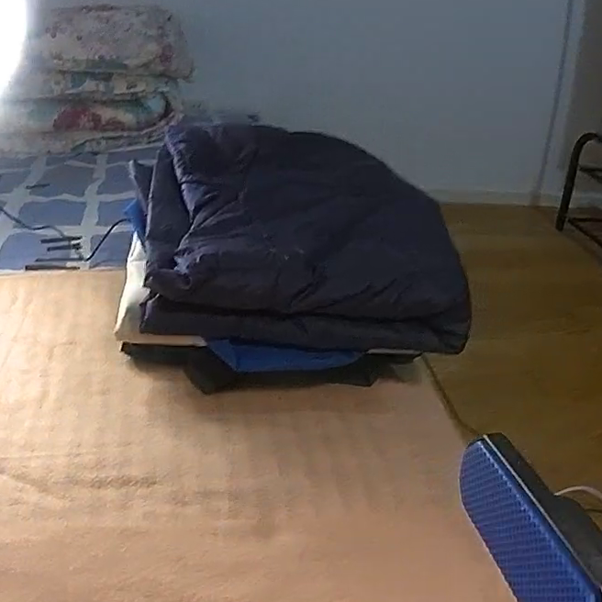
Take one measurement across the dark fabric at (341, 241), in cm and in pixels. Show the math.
Actual span ≈ 30.1 cm
Endpoints: (148, 224), (456, 252)
Span in the image = √((456 - 148)² + (252 - 224)²) = 309 px
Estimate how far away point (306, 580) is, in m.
0.364
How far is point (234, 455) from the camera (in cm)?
47.0
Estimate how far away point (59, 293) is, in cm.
65.9
